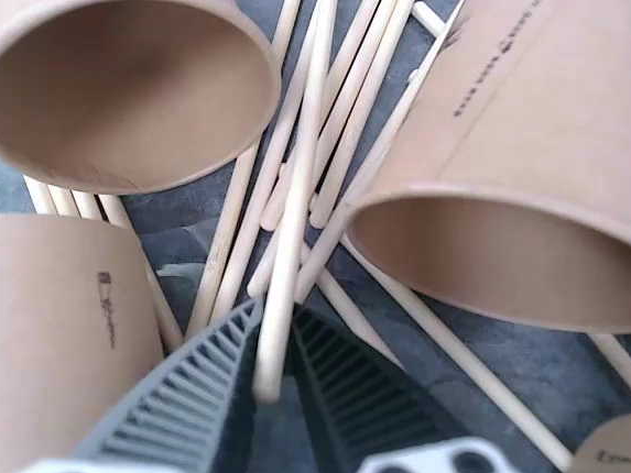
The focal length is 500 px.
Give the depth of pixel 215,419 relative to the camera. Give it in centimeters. 8.0 cm
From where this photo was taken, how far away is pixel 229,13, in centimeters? 10.6 cm
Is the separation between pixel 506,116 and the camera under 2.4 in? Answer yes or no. No
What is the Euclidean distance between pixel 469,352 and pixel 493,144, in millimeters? 75 mm
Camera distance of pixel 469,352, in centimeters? 14.6 cm
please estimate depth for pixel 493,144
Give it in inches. 3.6 in
